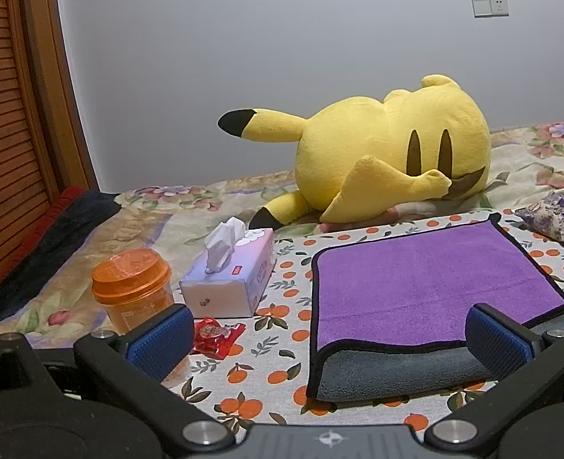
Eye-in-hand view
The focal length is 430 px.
Between the surface at (549, 279) and the orange-lidded cup @ (133, 288), the one that lies farther from the camera is the surface at (549, 279).
Between the orange-print cloth @ (272, 362) and the purple towel @ (420, 277), the one that lies farther from the camera is the purple towel.
Between the tissue box @ (232, 277) and the surface at (410, 37), the one that lies farther from the camera is the surface at (410, 37).
The distance between the lens and the surface at (384, 263) is 576 millimetres.
The orange-lidded cup @ (133, 288) and the orange-print cloth @ (272, 362) are 166 millimetres apart.
From where the picture was taken, the red wrapper @ (215, 336) is about 477 millimetres away.
